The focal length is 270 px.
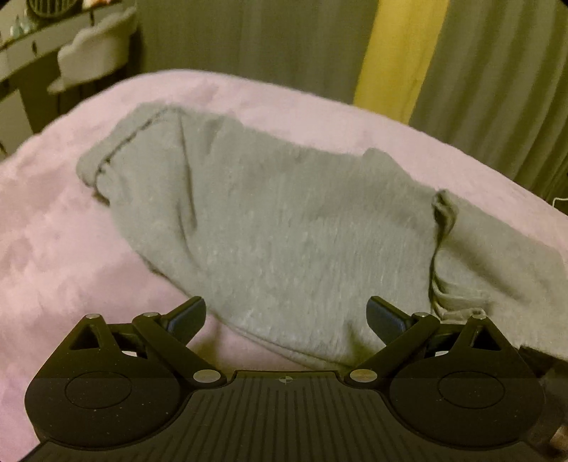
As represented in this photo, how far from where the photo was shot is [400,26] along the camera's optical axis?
703mm

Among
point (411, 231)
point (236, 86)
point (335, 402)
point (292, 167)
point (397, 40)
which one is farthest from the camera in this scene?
point (397, 40)

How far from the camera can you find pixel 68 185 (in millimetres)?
255

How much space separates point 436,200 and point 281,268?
0.624 feet

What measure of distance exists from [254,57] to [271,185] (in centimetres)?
107.9

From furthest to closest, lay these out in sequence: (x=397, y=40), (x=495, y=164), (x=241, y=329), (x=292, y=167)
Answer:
(x=495, y=164)
(x=397, y=40)
(x=292, y=167)
(x=241, y=329)

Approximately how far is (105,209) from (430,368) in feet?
0.983

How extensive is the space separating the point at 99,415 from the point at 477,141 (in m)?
1.439

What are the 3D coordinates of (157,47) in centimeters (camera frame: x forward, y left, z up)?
(107.3, 67.9, 102.6)

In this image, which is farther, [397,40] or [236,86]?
[397,40]

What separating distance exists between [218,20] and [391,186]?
1.208m

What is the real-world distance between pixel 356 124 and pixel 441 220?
0.855ft

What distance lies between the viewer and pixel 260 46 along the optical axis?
968 mm

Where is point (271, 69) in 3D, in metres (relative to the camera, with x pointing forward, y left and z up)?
(1.045, 0.040, 0.750)

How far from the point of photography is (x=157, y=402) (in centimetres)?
4.7

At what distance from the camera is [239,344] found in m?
0.173

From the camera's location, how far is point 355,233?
0.769 ft

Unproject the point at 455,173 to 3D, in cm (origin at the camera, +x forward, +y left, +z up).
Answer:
(38.9, -31.9, 10.6)

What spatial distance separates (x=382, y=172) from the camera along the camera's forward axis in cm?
26.6

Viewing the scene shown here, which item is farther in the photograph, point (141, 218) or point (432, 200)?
point (432, 200)

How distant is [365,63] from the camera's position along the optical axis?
894 mm

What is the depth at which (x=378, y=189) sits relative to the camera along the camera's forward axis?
0.845 ft

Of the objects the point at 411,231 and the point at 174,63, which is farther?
the point at 174,63
